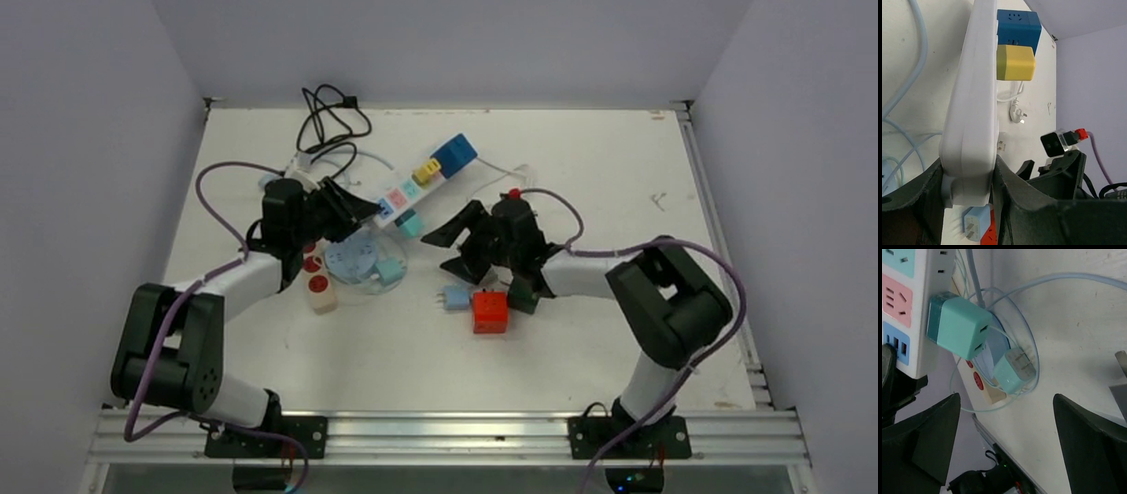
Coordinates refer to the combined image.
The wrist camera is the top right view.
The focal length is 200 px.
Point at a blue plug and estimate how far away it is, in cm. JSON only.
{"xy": [1018, 28], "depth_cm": 26.0}
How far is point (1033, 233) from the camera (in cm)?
4.9
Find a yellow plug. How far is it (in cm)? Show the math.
Position in the image: (1015, 62)
Edges: (1016, 45), (1016, 80)
Size in the image = 80 - 45 = 35 px
Real size ~ 4.0 cm
Depth = focal length * real size / size in the image = 200 * 4.0 / 35 = 22.9 cm
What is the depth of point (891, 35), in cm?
21.9
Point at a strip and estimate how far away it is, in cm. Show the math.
Position in the image: (973, 91)
Edges: (949, 102), (996, 106)
Size in the image = sqrt((996 - 949)**2 + (106 - 102)**2) = 47 px
Real size ~ 2.9 cm
Depth = focal length * real size / size in the image = 200 * 2.9 / 47 = 12.3 cm
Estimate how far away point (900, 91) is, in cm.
22.7
